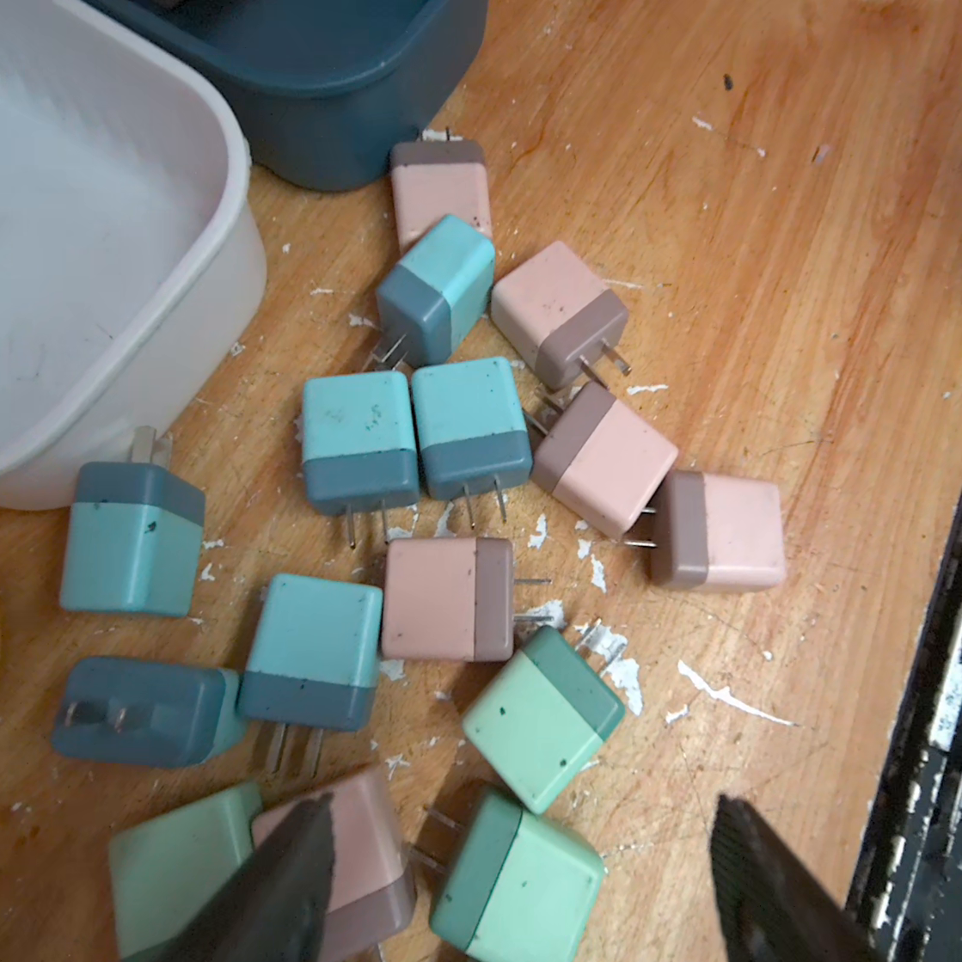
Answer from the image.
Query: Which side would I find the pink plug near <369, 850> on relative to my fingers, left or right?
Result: left
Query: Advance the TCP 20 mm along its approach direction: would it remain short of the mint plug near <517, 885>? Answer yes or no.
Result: yes
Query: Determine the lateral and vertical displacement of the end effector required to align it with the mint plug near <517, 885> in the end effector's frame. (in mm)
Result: 0 mm to the right, 96 mm down
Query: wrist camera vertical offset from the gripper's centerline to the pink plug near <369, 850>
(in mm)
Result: 86 mm down
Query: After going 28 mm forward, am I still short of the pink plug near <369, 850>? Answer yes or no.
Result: yes
